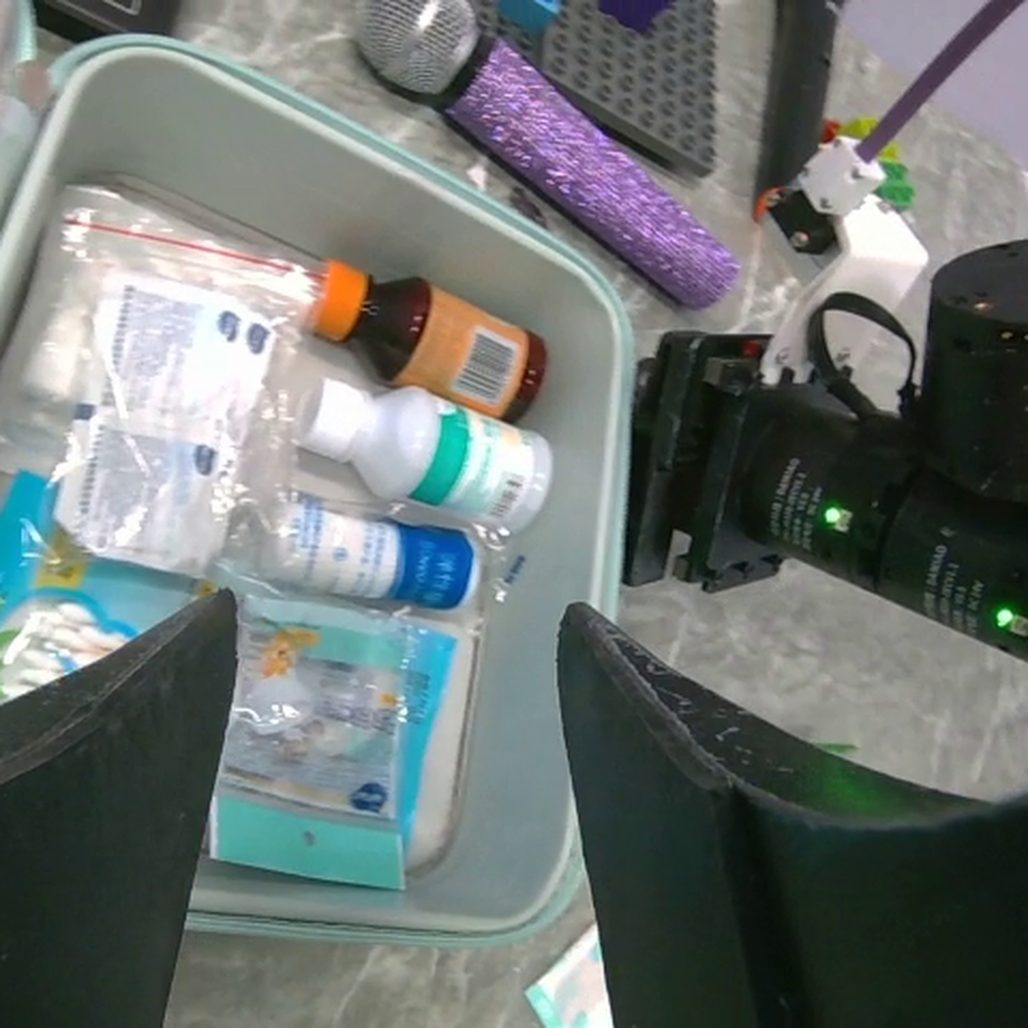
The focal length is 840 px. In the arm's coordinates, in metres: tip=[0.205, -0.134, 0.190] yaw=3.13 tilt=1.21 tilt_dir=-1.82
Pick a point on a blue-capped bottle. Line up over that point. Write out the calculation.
Blue-capped bottle: pixel (330, 551)
Going straight down, the gripper lands at: (171, 671)
Offset right in the image ≈ 0.052 m
Offset up in the image ≈ 0.046 m
Image right, in the arm's axes = (cos(yaw), sin(yaw)) = (cos(3.13), sin(3.13)) = (-1.000, 0.012)
Image up, in the arm's axes = (-sin(yaw), cos(yaw)) = (-0.012, -1.000)
Move = offset right * image right + offset up * image up = 0.052 * (-1.000, 0.012) + 0.046 * (-0.012, -1.000) = (-0.053, -0.045) m
Target = tip + move = (0.205, -0.134) + (-0.053, -0.045) = (0.152, -0.179) m
Distance to move = sqrt((-0.053)^2 + (-0.045)^2) = 0.070 m
Lined up already (within 0.02 m)? 0.070 >= 0.02, so no
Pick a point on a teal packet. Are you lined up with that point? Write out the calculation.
Teal packet: pixel (339, 686)
Going straight down, the gripper lands at: (171, 671)
Offset right in the image ≈ 0.059 m
Offset up in the image ≈ -0.002 m
Image right, in the arm's axes = (cos(yaw), sin(yaw)) = (cos(3.13), sin(3.13)) = (-1.000, 0.012)
Image up, in the arm's axes = (-sin(yaw), cos(yaw)) = (-0.012, -1.000)
Move = offset right * image right + offset up * image up = 0.059 * (-1.000, 0.012) + (-0.002) * (-0.012, -1.000) = (-0.059, 0.003) m
Target = tip + move = (0.205, -0.134) + (-0.059, 0.003) = (0.146, -0.131) m
Distance to move = sqrt((-0.059)^2 + 0.003^2) = 0.059 m
Lined up (within 0.02 m)? 0.059 >= 0.02, so no
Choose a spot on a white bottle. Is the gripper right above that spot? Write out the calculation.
White bottle: pixel (420, 448)
Going straight down, the gripper lands at: (171, 671)
Offset right in the image ≈ 0.081 m
Offset up in the image ≈ 0.086 m
Image right, in the arm's axes = (cos(yaw), sin(yaw)) = (cos(3.13), sin(3.13)) = (-1.000, 0.012)
Image up, in the arm's axes = (-sin(yaw), cos(yaw)) = (-0.012, -1.000)
Move = offset right * image right + offset up * image up = 0.081 * (-1.000, 0.012) + 0.086 * (-0.012, -1.000) = (-0.082, -0.085) m
Target = tip + move = (0.205, -0.134) + (-0.082, -0.085) = (0.123, -0.219) m
Distance to move = sqrt((-0.082)^2 + (-0.085)^2) = 0.118 m
Lined up (within 0.02 m)? 0.118 >= 0.02, so no
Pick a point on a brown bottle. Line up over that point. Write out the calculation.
Brown bottle: pixel (420, 337)
Going straight down, the gripper lands at: (171, 671)
Offset right in the image ≈ 0.080 m
Offset up in the image ≈ 0.132 m
Image right, in the arm's axes = (cos(yaw), sin(yaw)) = (cos(3.13), sin(3.13)) = (-1.000, 0.012)
Image up, in the arm's axes = (-sin(yaw), cos(yaw)) = (-0.012, -1.000)
Move = offset right * image right + offset up * image up = 0.080 * (-1.000, 0.012) + 0.132 * (-0.012, -1.000) = (-0.082, -0.131) m
Target = tip + move = (0.205, -0.134) + (-0.082, -0.131) = (0.123, -0.265) m
Distance to move = sqrt((-0.082)^2 + (-0.131)^2) = 0.155 m
Lined up already (within 0.02 m)? 0.155 >= 0.02, so no
